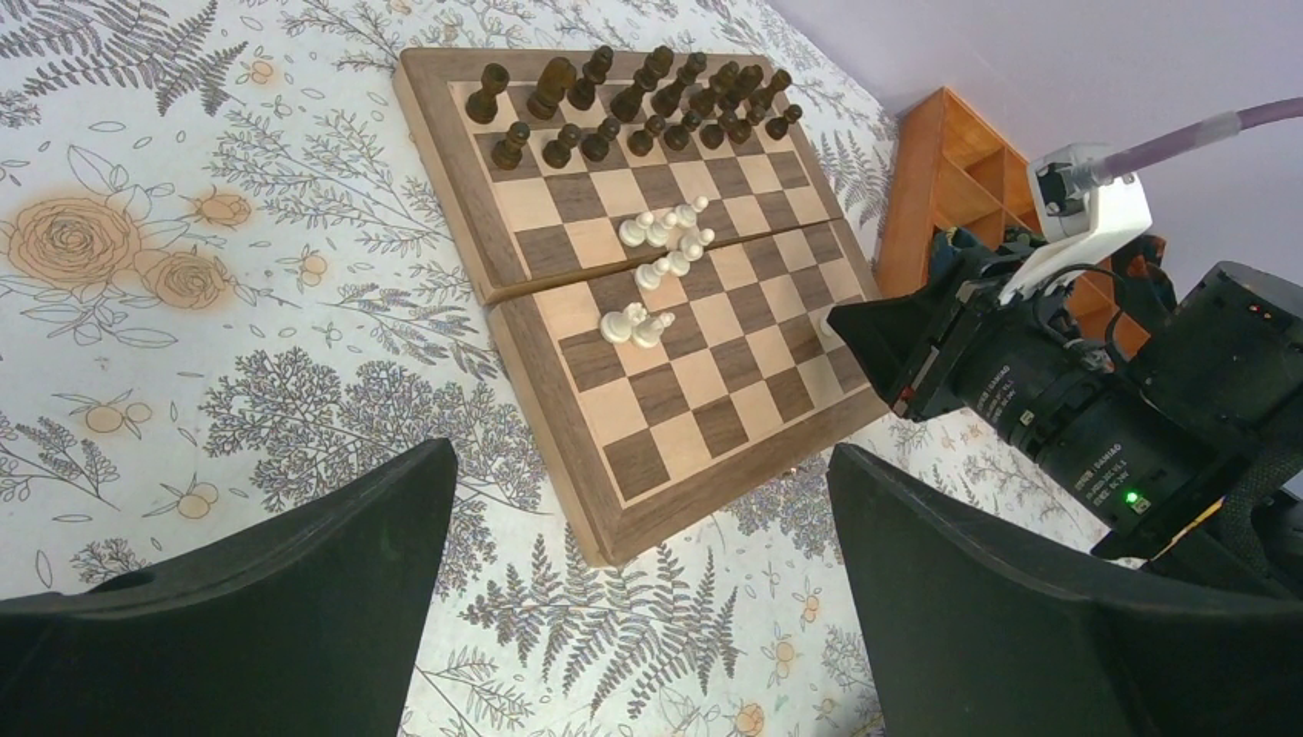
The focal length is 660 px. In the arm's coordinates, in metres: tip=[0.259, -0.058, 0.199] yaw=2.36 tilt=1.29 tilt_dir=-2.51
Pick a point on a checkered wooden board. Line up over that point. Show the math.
Checkered wooden board: pixel (676, 421)
Where the gripper would land: (445, 548)
Gap right in the picture ≈ 0.112 m
Gap up in the picture ≈ 0.073 m
Picture right, in the arm's axes = (cos(yaw), sin(yaw)) = (cos(2.36), sin(2.36)) = (-0.710, 0.704)
Picture up, in the arm's axes = (-sin(yaw), cos(yaw)) = (-0.704, -0.710)
Move = gap right × picture right + gap up × picture up = 0.112 × (-0.710, 0.704) + 0.073 × (-0.704, -0.710) = (-0.131, 0.027) m
New position = tip + move = (0.259, -0.058) + (-0.131, 0.027) = (0.128, -0.031) m
Length of the move = √((-0.131)² + 0.027²) = 0.134 m
Lined up already (within 0.02 m)? 0.134 ≥ 0.02, so no
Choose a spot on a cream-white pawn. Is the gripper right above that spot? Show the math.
Cream-white pawn: pixel (649, 329)
Where the gripper would land: (445, 548)
Gap right in the picture ≈ 0.088 m
Gap up in the picture ≈ 0.120 m
Picture right, in the arm's axes = (cos(yaw), sin(yaw)) = (cos(2.36), sin(2.36)) = (-0.710, 0.704)
Picture up, in the arm's axes = (-sin(yaw), cos(yaw)) = (-0.704, -0.710)
Move = gap right × picture right + gap up × picture up = 0.088 × (-0.710, 0.704) + 0.120 × (-0.704, -0.710) = (-0.147, -0.023) m
New position = tip + move = (0.259, -0.058) + (-0.147, -0.023) = (0.112, -0.081) m
Length of the move = √((-0.147)² + (-0.023)²) = 0.149 m
Lined up (within 0.02 m)? 0.149 ≥ 0.02, so no
